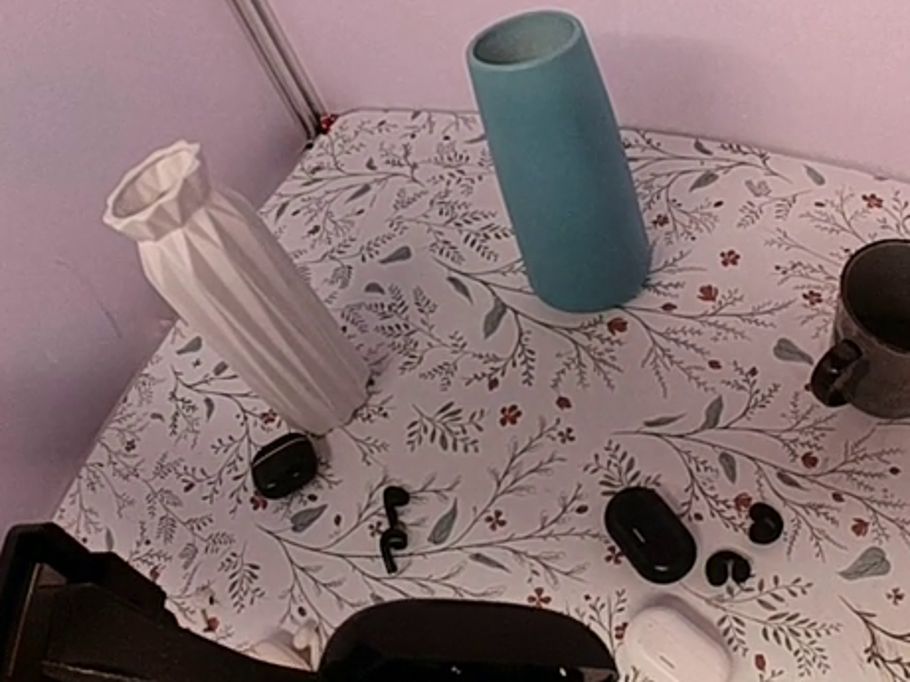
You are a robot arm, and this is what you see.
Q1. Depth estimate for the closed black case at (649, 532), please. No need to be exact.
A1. about 15 inches

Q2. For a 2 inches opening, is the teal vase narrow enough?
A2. no

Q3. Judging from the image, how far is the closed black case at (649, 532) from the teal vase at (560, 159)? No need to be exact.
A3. about 9 inches

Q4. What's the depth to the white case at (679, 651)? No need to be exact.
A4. about 14 inches

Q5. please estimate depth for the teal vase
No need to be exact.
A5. about 15 inches

